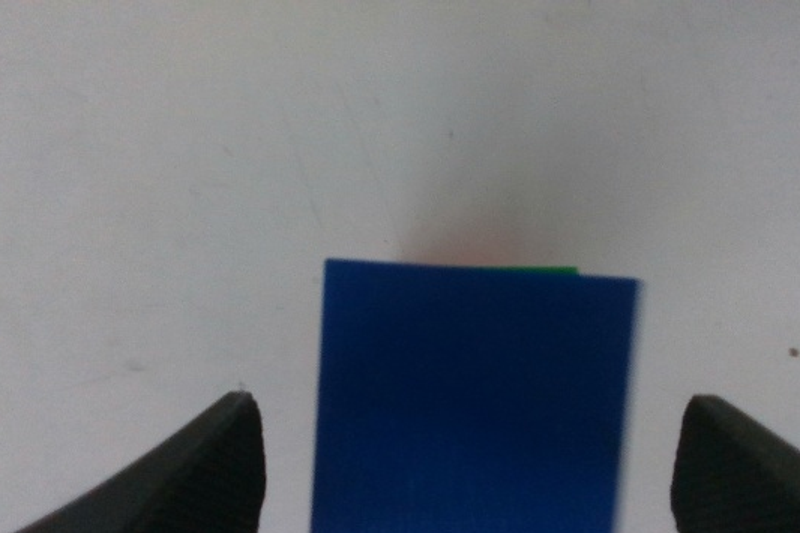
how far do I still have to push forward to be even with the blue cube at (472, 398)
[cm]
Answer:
Looks like 4 cm.
